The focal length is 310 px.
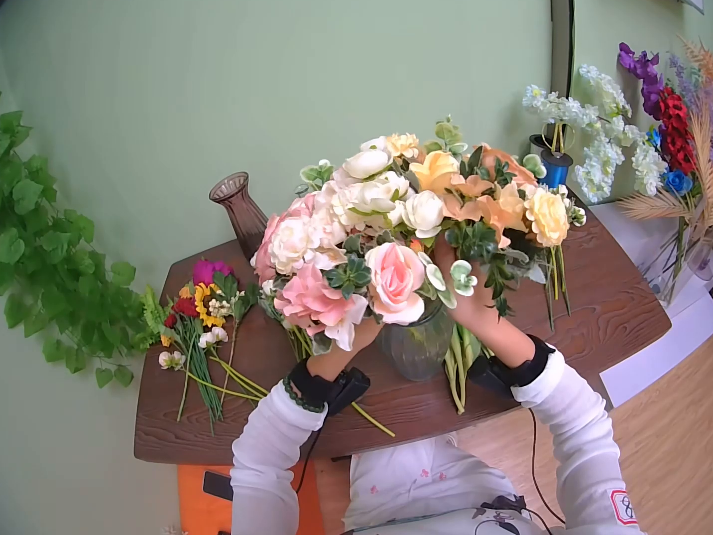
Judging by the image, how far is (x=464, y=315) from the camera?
0.272 metres

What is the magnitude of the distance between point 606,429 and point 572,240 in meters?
0.452

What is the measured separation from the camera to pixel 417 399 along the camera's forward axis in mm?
437

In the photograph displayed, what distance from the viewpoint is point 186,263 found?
0.773 meters

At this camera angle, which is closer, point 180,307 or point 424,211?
point 424,211

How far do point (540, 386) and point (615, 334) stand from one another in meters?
0.303

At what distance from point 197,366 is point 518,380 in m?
0.579

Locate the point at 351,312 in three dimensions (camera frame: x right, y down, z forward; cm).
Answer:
(-0.3, 3.1, 20.8)

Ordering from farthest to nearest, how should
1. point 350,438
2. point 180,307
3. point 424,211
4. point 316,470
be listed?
point 316,470, point 180,307, point 350,438, point 424,211

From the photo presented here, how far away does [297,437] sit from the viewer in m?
0.322

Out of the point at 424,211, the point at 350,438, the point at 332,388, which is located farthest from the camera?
the point at 350,438

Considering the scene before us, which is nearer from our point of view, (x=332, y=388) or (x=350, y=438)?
(x=332, y=388)

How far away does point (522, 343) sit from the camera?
27.3cm

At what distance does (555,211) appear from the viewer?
176mm

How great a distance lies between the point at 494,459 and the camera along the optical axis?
87.1cm

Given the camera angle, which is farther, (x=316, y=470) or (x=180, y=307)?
(x=316, y=470)

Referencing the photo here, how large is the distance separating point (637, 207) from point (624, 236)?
236 mm

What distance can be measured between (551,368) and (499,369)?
0.205 feet

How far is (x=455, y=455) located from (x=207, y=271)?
0.666 m

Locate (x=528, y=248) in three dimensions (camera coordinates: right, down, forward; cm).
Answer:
(13.5, -1.6, 21.3)

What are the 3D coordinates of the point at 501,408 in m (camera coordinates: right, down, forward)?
(0.211, 0.206, 0.379)

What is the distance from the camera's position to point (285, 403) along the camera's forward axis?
31.4 cm

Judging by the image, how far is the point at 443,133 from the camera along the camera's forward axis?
0.863 ft
